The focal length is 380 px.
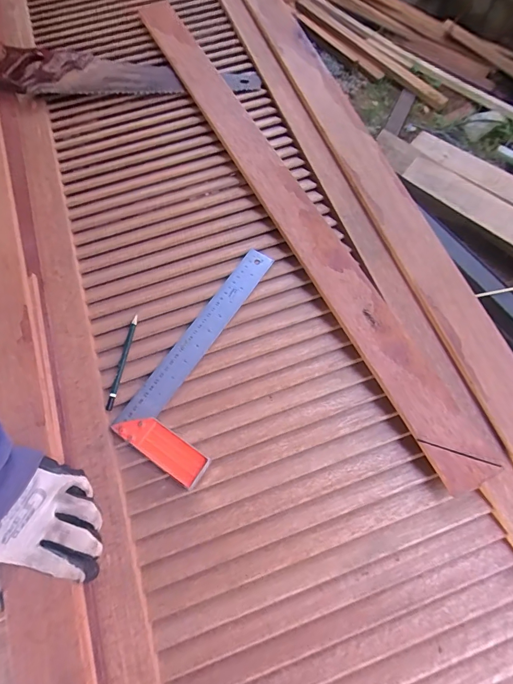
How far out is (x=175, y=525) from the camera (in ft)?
1.397

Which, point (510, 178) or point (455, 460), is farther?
point (510, 178)

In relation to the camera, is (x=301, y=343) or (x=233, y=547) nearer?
(x=233, y=547)

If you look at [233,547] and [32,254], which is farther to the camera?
[32,254]

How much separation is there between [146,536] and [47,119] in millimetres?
659

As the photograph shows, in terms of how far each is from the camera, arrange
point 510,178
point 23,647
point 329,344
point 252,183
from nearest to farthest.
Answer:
point 23,647, point 329,344, point 252,183, point 510,178

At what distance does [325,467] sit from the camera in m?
0.436

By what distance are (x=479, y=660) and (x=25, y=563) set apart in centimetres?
43.7

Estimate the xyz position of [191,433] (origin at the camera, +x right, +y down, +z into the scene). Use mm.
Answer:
(-78, 109, 454)

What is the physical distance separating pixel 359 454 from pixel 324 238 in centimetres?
28.4

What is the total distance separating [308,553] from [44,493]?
275mm

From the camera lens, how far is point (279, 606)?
15.61 inches

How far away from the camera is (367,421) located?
0.453 m

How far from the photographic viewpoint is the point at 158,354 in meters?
0.490

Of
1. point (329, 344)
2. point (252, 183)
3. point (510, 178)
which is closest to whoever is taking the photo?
point (329, 344)

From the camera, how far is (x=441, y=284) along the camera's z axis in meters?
0.476

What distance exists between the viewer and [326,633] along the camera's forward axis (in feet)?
1.272

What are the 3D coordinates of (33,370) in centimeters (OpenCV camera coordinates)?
(-25.8, 3.3, 43.7)

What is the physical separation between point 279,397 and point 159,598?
0.244 meters

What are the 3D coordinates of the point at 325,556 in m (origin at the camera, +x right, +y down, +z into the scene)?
(0.074, 0.227, 0.409)

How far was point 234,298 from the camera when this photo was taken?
0.508 m

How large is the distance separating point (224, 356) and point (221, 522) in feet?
0.626

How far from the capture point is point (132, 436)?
17.44 inches
